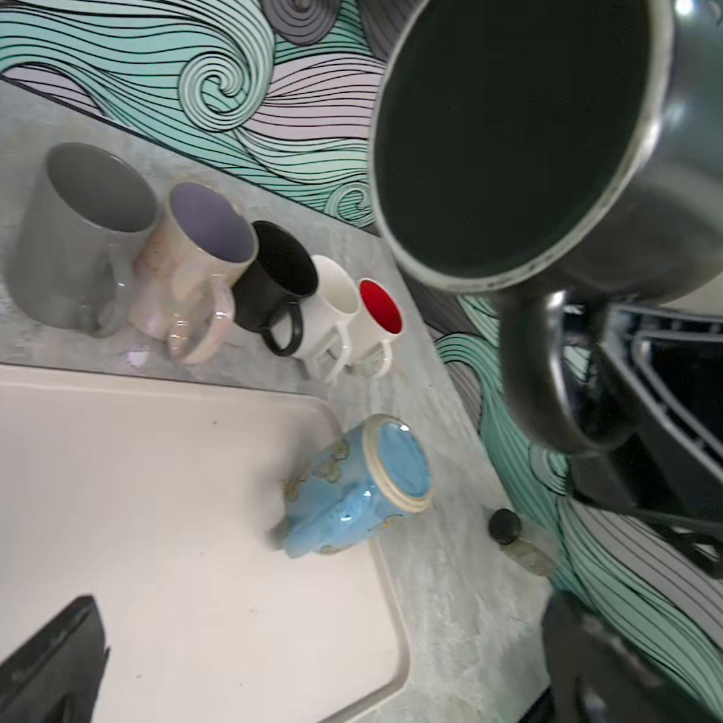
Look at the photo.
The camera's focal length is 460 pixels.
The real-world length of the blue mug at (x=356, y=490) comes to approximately 13.9 centimeters.
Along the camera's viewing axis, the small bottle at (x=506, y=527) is 61.5 centimeters out.
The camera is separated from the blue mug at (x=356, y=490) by 36.4 centimeters.
